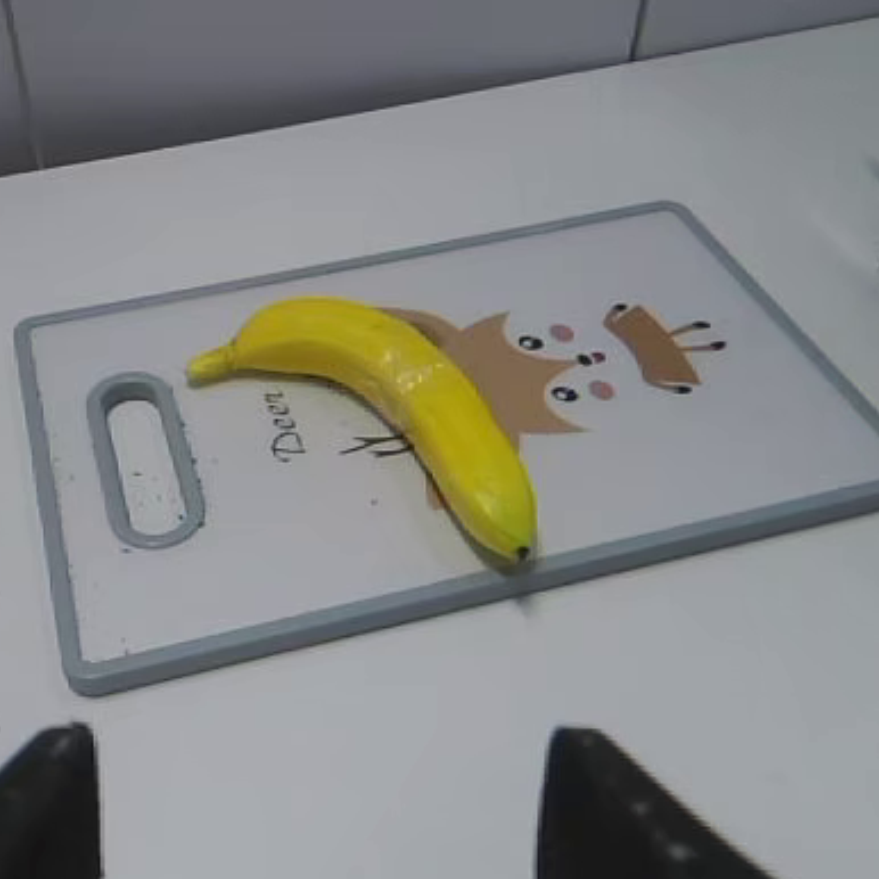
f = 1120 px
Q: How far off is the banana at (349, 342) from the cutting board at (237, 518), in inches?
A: 3.7
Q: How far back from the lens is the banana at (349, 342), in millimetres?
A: 488
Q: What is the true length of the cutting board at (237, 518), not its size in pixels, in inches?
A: 14.1
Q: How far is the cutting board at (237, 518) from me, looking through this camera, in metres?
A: 0.460
